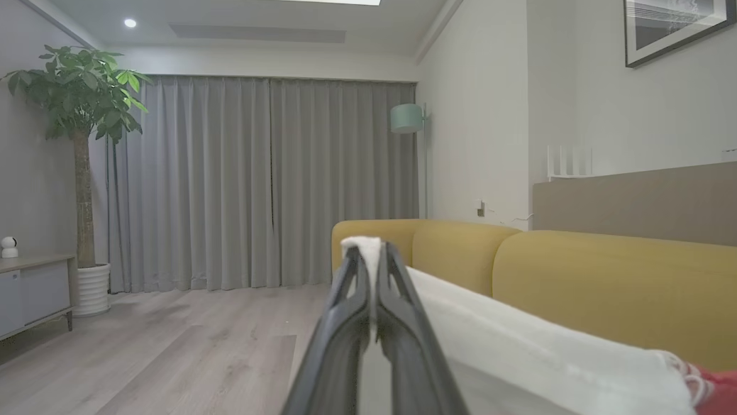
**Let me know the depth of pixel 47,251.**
2.48 m.

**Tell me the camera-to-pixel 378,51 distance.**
3.58 m.

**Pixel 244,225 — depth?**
3.42 m.

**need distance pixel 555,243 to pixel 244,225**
2.92 m.

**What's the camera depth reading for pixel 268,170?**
3.47 m.

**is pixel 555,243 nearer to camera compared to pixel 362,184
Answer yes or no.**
Yes.

